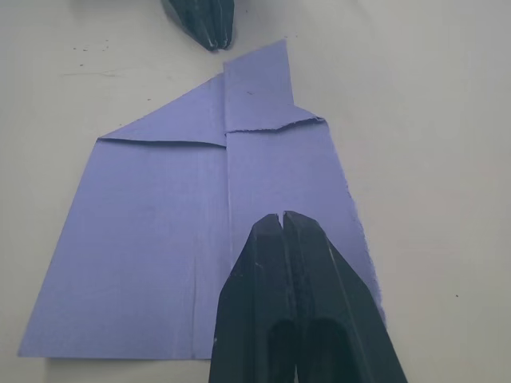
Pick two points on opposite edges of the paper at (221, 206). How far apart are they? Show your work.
Actual size ≈ 10.2 cm
Edge pixels: (52, 260), (341, 169)
Size in the image = √((341 - 52)² + (260 - 169)²) = 303 px
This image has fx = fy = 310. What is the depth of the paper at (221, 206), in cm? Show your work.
Distance from the camera = focal length × actual size / size in the image = 310 × 10.2 / 303 = 10.4 cm
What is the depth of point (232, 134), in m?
0.127
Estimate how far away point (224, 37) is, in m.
0.152
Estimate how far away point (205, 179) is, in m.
0.116
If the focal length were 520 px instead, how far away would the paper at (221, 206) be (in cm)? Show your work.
Distance from the camera = focal length × actual size / size in the image = 520 × 10.2 / 303 = 17.5 cm
